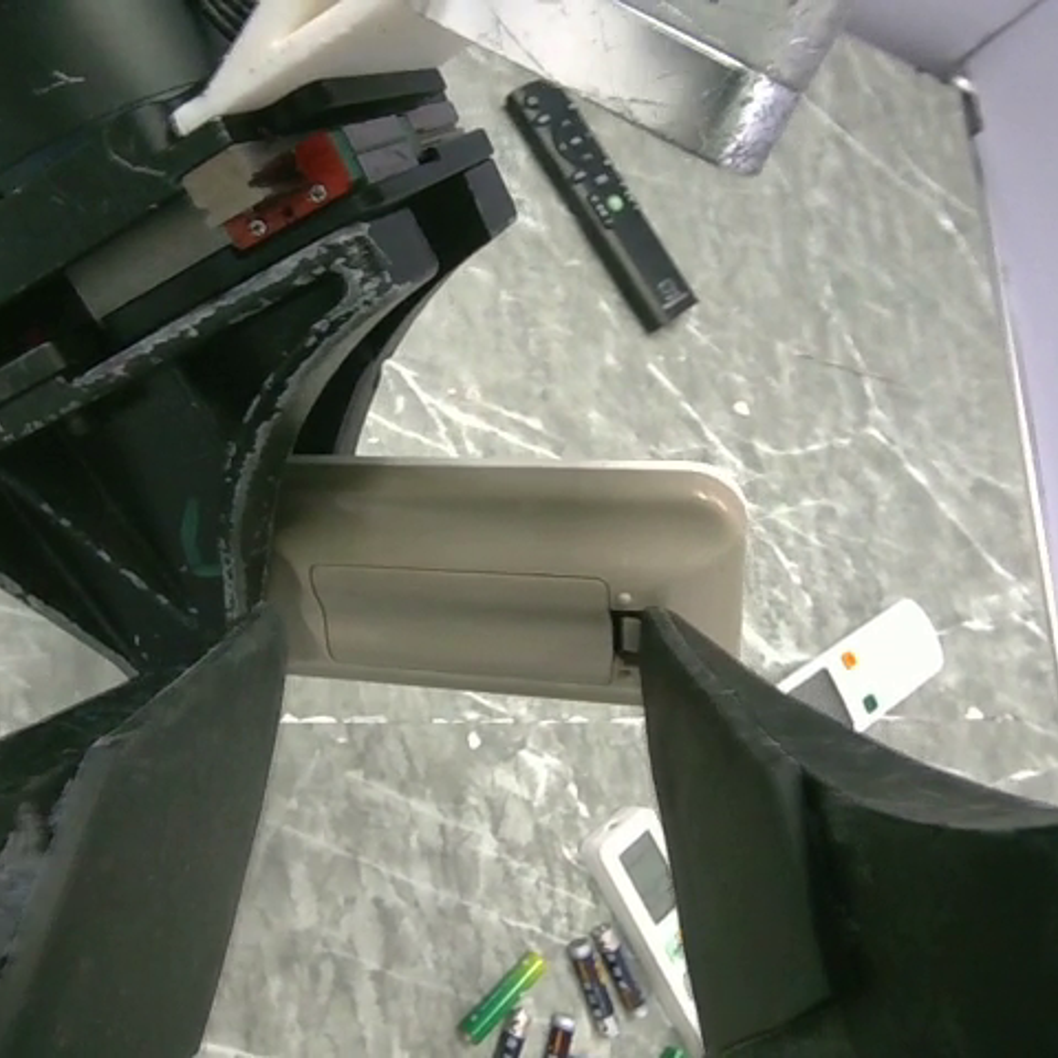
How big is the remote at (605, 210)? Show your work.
True size ≈ 15.2 cm
Opposite edges: (526, 84), (673, 319)
Size in pixels = √((673 - 526)² + (319 - 84)²) = 277 px
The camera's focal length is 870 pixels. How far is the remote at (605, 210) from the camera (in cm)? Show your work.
Depth = focal length · true size / size in pixels = 870 · 15.2 / 277 = 47.7 cm
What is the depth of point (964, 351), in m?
0.632
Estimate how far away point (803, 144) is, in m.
0.596
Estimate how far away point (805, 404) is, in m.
0.539
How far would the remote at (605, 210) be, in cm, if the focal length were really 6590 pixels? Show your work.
Depth = focal length · true size / size in pixels = 6590 · 15.2 / 277 = 361.6 cm
